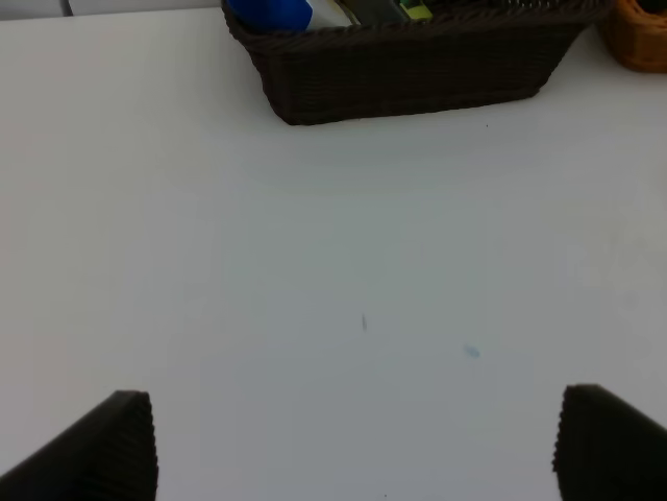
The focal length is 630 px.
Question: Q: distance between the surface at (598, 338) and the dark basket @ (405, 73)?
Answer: 24.6 centimeters

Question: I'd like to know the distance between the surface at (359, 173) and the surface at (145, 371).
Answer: 22.4 centimeters

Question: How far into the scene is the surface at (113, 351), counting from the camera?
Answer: 41.1 centimeters

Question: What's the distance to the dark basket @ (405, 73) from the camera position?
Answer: 50.4 centimeters

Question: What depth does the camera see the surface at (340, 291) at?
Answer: 44.3 centimeters

